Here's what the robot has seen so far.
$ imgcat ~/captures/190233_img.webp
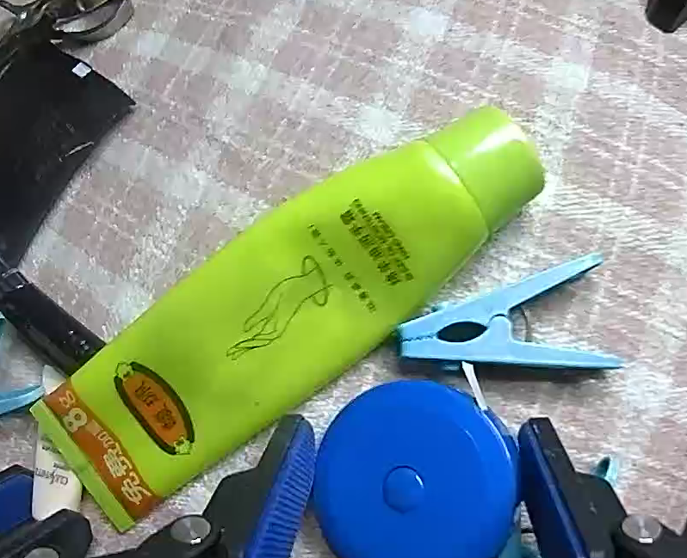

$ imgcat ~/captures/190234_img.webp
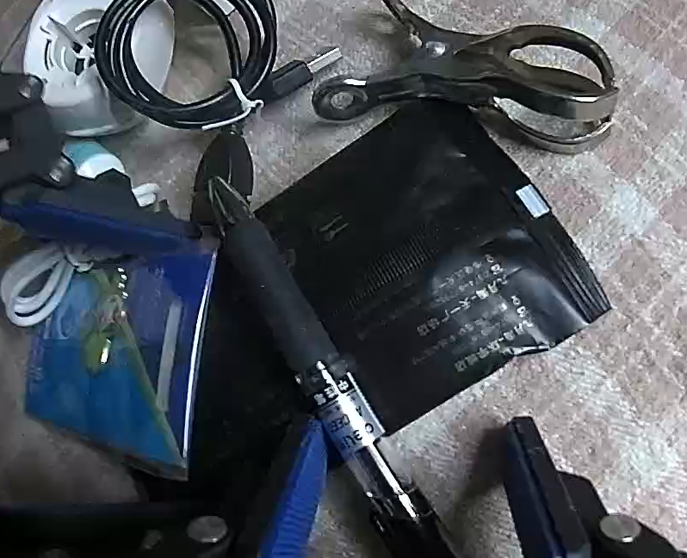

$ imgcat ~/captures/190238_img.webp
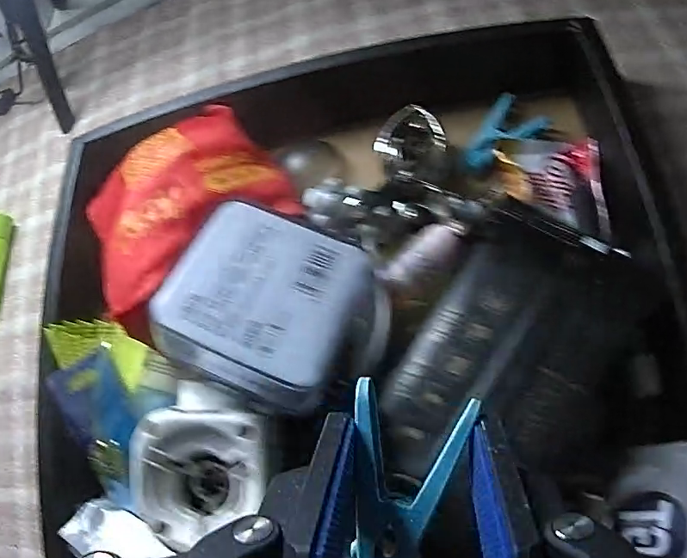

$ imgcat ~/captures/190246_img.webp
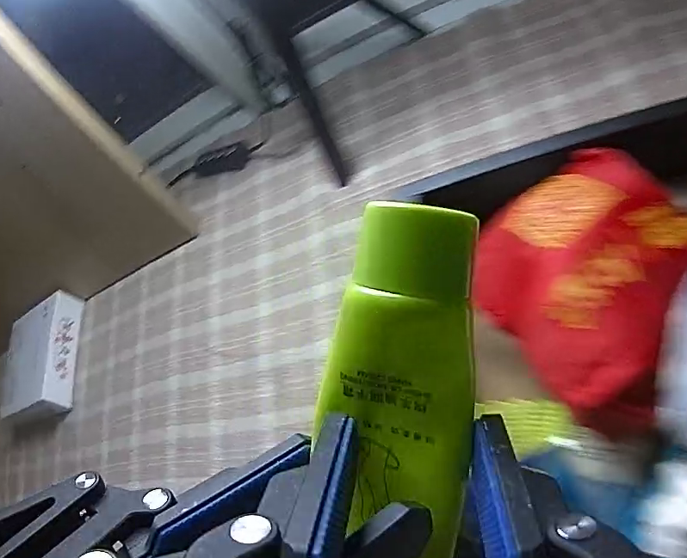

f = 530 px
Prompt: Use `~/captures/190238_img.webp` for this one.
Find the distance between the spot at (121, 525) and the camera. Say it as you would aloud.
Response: Two hundred six millimetres

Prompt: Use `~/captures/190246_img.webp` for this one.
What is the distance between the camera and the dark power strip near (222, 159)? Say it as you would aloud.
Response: Four hundred fifty-five millimetres

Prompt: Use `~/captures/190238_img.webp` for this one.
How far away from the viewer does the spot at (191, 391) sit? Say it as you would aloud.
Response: One hundred ninety-eight millimetres

